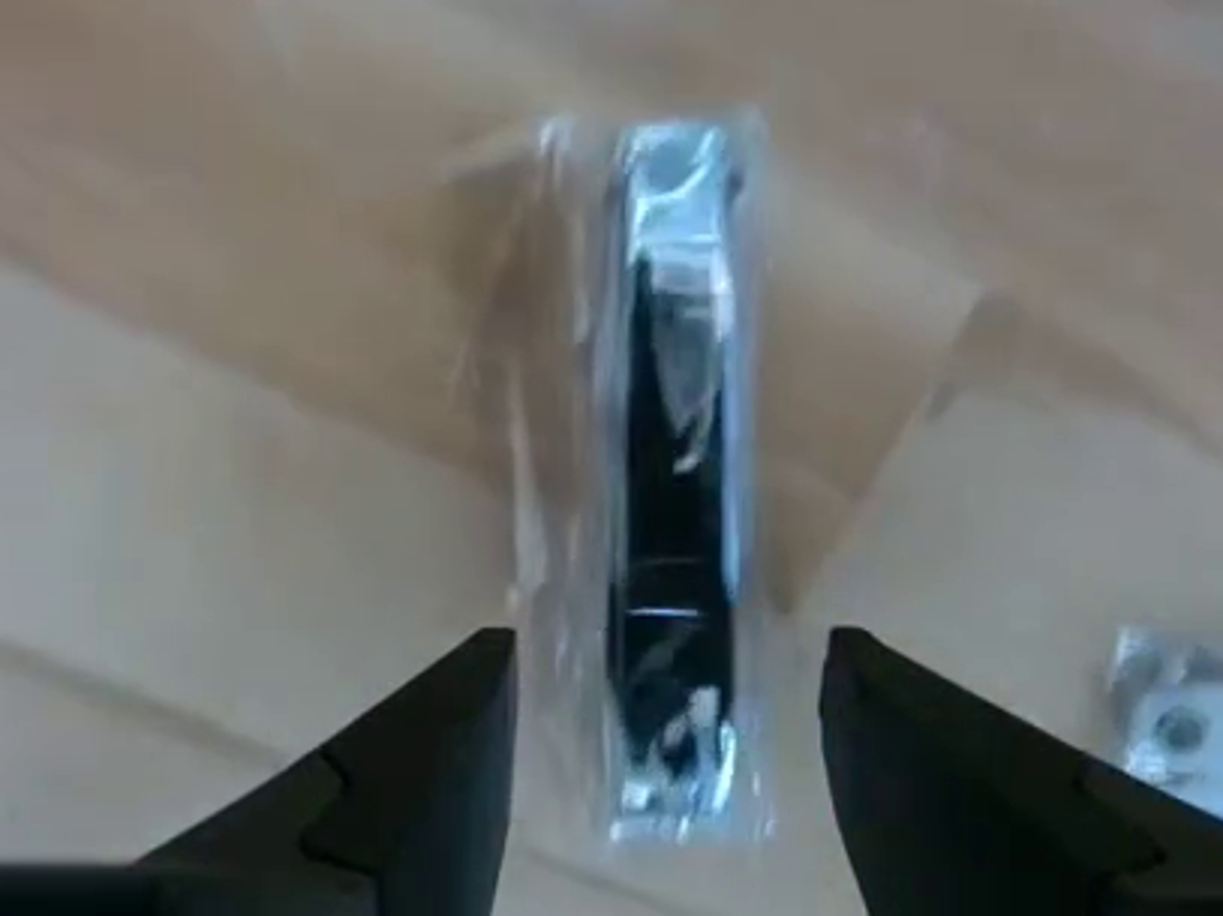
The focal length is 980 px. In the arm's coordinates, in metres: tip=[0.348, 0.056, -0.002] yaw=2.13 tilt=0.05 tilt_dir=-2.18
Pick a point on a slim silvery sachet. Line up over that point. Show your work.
Slim silvery sachet: pixel (665, 500)
Going straight down, the gripper lands at: (670, 665)
Gap right in the image ≈ -0.001 m
Gap up in the image ≈ 0.018 m
Image right, in the arm's axes = (cos(yaw), sin(yaw)) = (cos(2.13), sin(2.13)) = (-0.531, 0.848)
Image up, in the arm's axes = (-sin(yaw), cos(yaw)) = (-0.848, -0.531)
Move = gap right × image right + gap up × image up = -0.001 × (-0.531, 0.848) + 0.018 × (-0.848, -0.531) = (-0.015, -0.010) m
New position = tip + move = (0.348, 0.056) + (-0.015, -0.010) = (0.333, 0.046) m
Distance to move = √((-0.015)² + (-0.010)²) = 0.018 m
Already lined up (within 0.02 m)? 0.018 < 0.02, so yes
